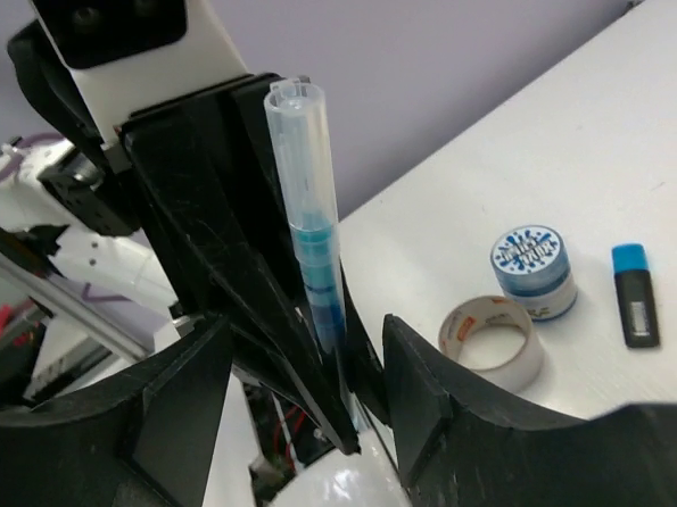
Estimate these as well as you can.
[request] Need to know: does aligning with the blue-capped highlighter require a leftward move of the jaws? Yes or no?
[reply] No
[request] What distance is the pen from the robot's fingertips? (Unit: metres)
[reply] Around 0.06 metres
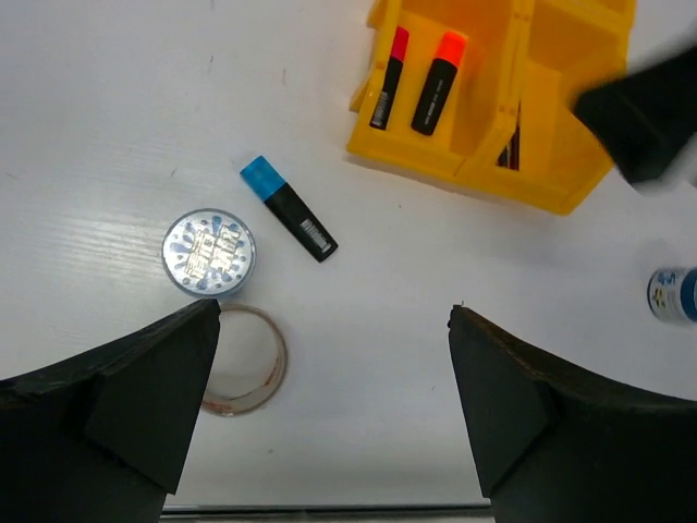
[request] Need to know: does aligning with the blue-white roll require a leftward move of the jaws? Yes or no?
[reply] Yes
[request] What distance is the blue-capped highlighter from the robot's fingertips? (Unit: metres)
[reply] Around 0.23 metres
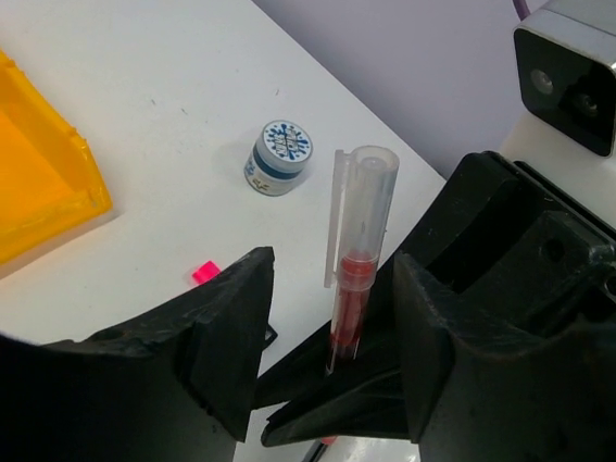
[request] What distance is the dark red pen at (353, 274) from the robot's fingertips? (Unit: metres)
[reply] Around 0.03 metres
